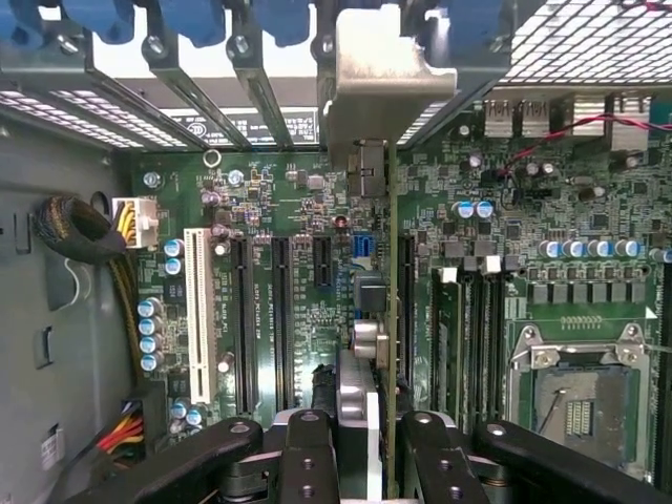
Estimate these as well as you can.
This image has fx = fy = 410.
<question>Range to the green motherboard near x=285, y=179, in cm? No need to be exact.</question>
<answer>21</answer>
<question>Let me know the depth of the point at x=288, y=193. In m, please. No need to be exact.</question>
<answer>0.21</answer>
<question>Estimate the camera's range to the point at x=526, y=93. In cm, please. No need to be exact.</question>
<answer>18</answer>
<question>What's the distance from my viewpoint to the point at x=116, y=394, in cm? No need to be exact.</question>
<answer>20</answer>
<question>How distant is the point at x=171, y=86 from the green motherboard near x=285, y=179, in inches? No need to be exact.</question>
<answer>4</answer>
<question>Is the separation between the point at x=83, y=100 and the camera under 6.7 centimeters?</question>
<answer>no</answer>
